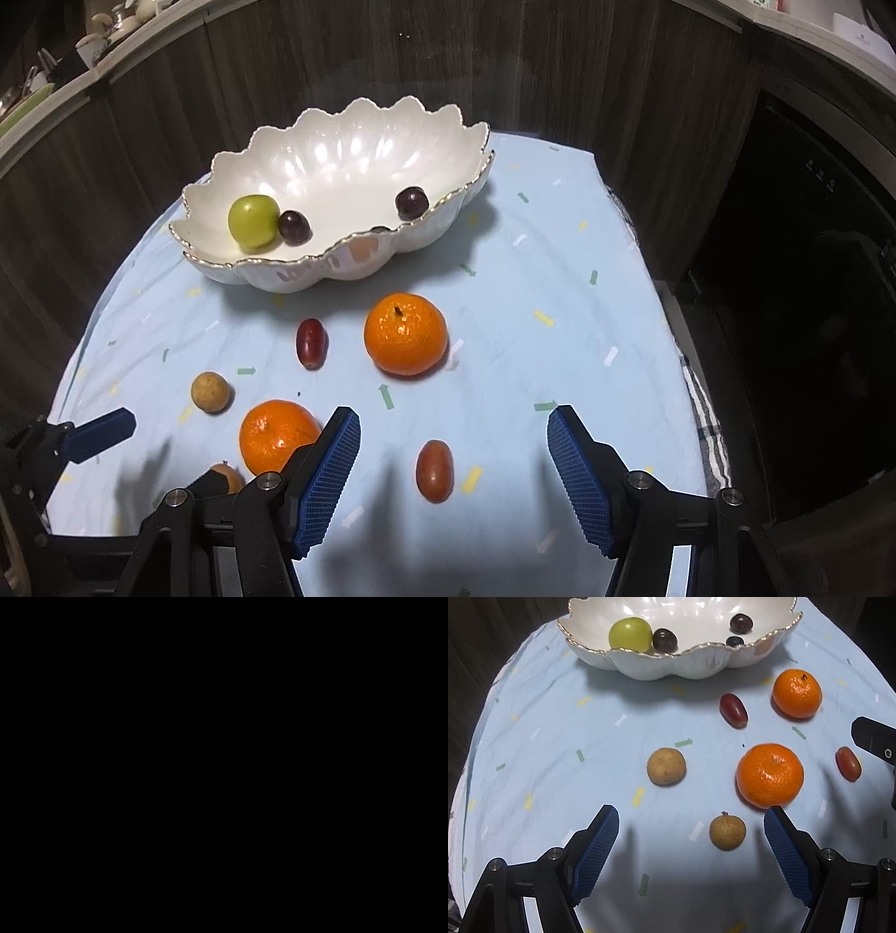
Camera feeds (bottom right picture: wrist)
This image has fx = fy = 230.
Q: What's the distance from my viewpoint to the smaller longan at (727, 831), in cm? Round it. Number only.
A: 13
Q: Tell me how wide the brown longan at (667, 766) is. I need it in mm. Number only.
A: 28
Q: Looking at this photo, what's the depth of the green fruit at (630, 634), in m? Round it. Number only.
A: 0.21
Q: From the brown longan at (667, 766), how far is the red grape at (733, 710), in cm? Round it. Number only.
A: 8
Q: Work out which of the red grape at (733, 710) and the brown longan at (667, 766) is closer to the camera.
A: brown longan
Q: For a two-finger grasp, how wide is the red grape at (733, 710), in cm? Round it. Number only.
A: 2
